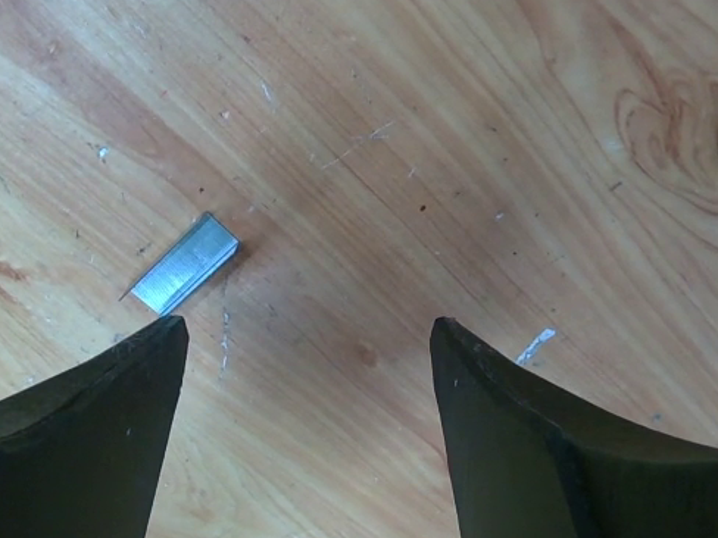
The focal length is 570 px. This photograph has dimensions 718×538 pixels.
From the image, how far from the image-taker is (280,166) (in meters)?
0.147

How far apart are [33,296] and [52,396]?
0.087 m

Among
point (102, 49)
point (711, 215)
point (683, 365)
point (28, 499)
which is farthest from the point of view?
point (683, 365)

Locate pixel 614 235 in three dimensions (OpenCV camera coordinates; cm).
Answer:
(6.9, -0.9, 15.8)

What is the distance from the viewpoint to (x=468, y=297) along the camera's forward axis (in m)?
0.166

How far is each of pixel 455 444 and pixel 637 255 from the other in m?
0.079

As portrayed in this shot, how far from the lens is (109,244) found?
15.6cm

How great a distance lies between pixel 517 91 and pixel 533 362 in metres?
0.082

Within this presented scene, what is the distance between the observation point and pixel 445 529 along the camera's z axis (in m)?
0.210

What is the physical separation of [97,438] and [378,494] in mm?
130

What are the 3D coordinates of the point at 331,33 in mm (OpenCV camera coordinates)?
(-6, -56, 133)

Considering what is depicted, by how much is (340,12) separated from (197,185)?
0.186ft

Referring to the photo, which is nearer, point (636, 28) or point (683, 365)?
point (636, 28)

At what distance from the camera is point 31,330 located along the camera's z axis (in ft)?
0.551

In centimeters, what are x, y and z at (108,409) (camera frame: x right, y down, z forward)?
(-4.3, 2.4, 9.7)

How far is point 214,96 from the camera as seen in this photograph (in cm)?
13.9

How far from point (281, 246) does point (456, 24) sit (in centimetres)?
7.2

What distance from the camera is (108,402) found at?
0.097 metres

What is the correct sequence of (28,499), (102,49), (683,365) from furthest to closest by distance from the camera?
(683,365)
(102,49)
(28,499)

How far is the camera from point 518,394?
0.096 metres

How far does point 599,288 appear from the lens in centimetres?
16.6

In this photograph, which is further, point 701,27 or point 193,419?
point 193,419

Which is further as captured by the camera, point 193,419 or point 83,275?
point 193,419
